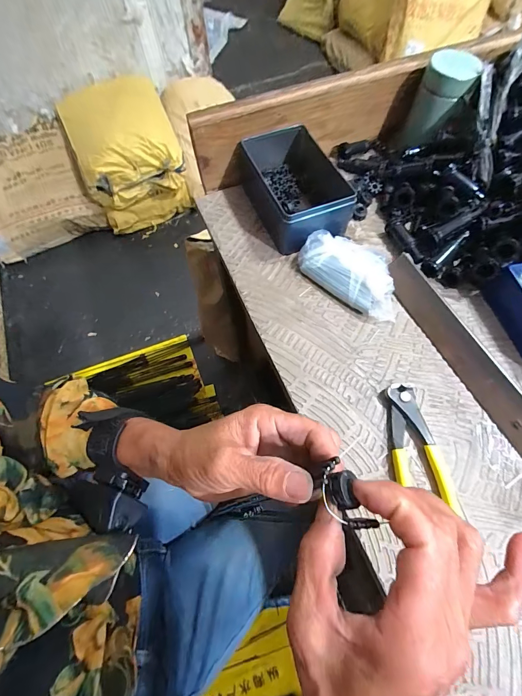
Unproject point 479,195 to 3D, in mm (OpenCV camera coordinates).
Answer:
(265, -186, 400)

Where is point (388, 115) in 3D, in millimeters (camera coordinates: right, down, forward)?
(185, -338, 476)

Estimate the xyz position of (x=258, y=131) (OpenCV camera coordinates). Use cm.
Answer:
(-0.4, -28.1, 42.5)

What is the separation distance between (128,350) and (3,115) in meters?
1.169

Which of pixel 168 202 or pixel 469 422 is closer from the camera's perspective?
pixel 469 422

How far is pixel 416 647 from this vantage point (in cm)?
12.1

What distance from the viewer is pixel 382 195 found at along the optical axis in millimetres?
453

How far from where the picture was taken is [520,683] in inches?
9.84

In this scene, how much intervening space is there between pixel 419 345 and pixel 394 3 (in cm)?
203.4

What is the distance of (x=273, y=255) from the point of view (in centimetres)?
42.1

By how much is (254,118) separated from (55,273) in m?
1.277

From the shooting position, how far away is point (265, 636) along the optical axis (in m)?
0.861

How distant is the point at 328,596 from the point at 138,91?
5.759 ft

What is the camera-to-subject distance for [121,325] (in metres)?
1.285

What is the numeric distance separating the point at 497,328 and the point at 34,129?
1870 millimetres

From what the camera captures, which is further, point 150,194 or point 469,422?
point 150,194

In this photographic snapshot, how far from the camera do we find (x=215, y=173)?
17.80 inches

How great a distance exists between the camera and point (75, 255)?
1.403m

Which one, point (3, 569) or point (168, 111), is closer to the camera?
point (3, 569)

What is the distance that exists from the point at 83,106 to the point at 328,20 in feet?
4.702

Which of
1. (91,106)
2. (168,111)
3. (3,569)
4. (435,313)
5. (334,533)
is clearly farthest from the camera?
(168,111)

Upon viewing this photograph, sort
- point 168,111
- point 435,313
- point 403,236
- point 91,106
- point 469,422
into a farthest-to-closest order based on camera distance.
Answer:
point 168,111 > point 91,106 > point 403,236 > point 435,313 > point 469,422

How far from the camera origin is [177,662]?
1.245 feet
